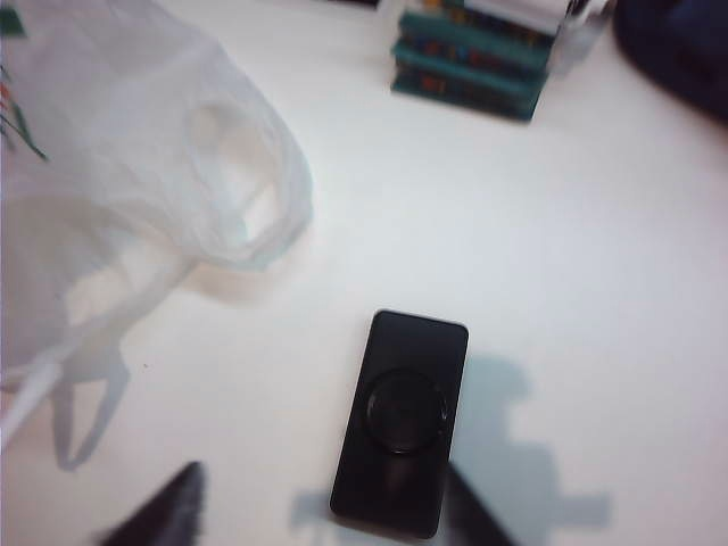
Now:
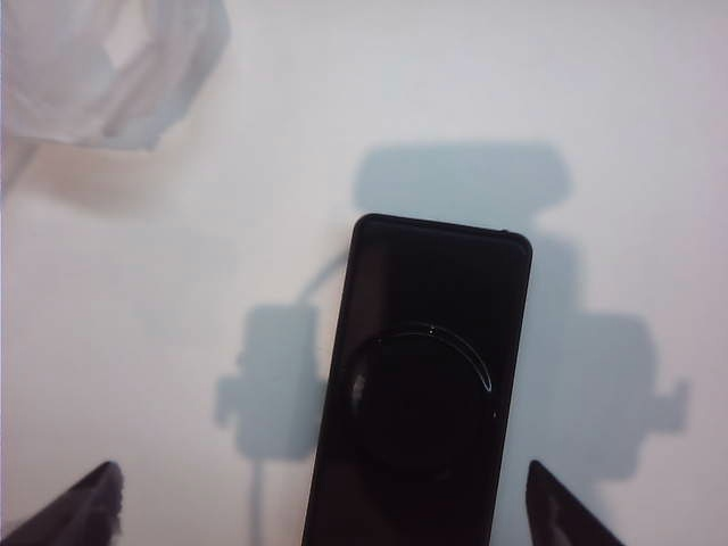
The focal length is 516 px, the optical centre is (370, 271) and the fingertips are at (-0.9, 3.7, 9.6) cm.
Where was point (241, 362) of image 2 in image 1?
[305, 396]
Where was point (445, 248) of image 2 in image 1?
[422, 328]
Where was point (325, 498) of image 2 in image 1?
[349, 465]
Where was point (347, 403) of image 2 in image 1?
[365, 409]
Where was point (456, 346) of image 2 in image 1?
[427, 381]
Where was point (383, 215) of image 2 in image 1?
[390, 311]
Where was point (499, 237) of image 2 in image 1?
[451, 324]
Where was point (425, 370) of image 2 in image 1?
[409, 393]
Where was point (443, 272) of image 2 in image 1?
[420, 341]
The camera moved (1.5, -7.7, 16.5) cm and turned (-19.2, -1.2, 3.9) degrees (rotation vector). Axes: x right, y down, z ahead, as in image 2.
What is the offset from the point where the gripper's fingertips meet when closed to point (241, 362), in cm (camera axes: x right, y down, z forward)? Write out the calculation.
Match in image 1: (305, 396)
Lens distortion: small
Without the rotation = (305, 396) rotated by (19.2, 1.2, -3.9) degrees = (320, 224)
Shift in y = 224 - 362 = -138 px
Pixels from centre = 224 - 271 = -47 px
Depth = (focal length * move down - pixels from centre * move ahead) / shift = (516 * (-7.7) - (-47) * 16.5) / (-138) = (-3973.2 - (-775.5)) / (-138) = -3197.7 / (-138) = 23.2 cm
Right of the camera = (x - centre x) * depth / focal length = (241 - 370) * 23.2 / 516 = -5.8 cm
Down from the camera = (y - centre y) * depth / focal length = (362 - 271) * 23.2 / 516 = 4.1 cm
From the fingertips = (right, down, depth) - fingertips = (-5.8, 4.1, 23.2) - (-0.9, 3.7, 9.6) = (-4.9, 0.4, 13.6) cm
Between the fingers? no
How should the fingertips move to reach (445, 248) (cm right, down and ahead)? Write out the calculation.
Match in image 1: (422, 328)
Lens distortion: small
Without the rotation = (422, 328) rotated by (19.2, 1.2, -3.9) degrees = (432, 149)
Shift in y = 149 - 248 = -99 px
Pixels from centre = 149 - 271 = -122 px
Depth = (focal length * move down - pixels from centre * move ahead) / shift = (516 * (-7.7) - (-122) * 16.5) / (-99) = (-3973.2 - (-2013)) / (-99) = -1960.2 / (-99) = 19.8 cm
Right of the camera = (x - centre x) * depth / focal length = (445 - 370) * 19.8 / 516 = 2.9 cm
Down from the camera = (y - centre y) * depth / focal length = (248 - 271) * 19.8 / 516 = -0.9 cm
From the fingertips = (right, down, depth) - fingertips = (2.9, -0.9, 19.8) - (-0.9, 3.7, 9.6) = (3.8, -4.6, 10.2) cm
Between the fingers? no
